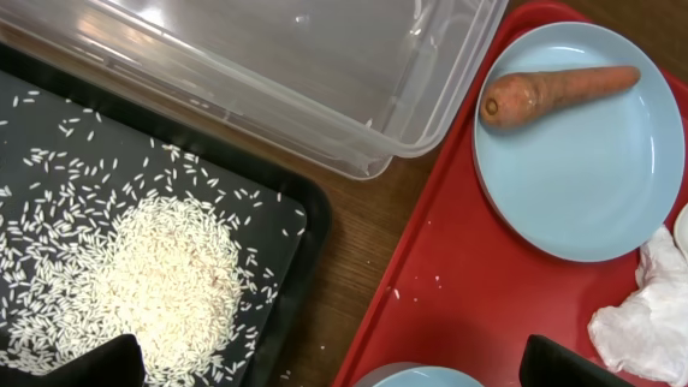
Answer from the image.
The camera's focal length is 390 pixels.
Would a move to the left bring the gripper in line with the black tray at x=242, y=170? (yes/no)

yes

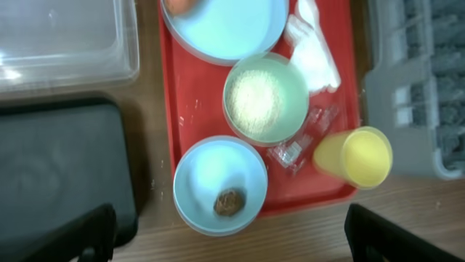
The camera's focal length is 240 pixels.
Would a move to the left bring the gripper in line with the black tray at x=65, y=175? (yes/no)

yes

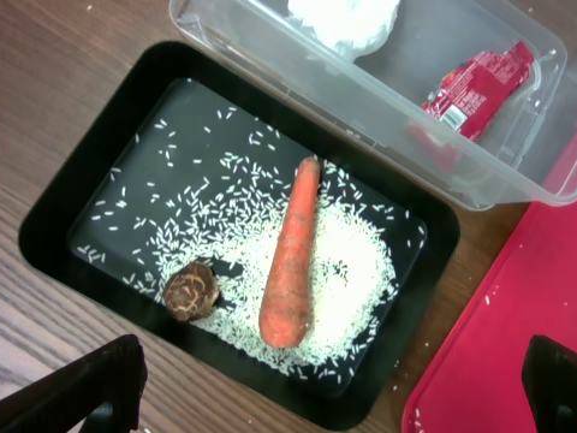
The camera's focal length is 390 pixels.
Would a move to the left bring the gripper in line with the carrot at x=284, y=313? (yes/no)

yes

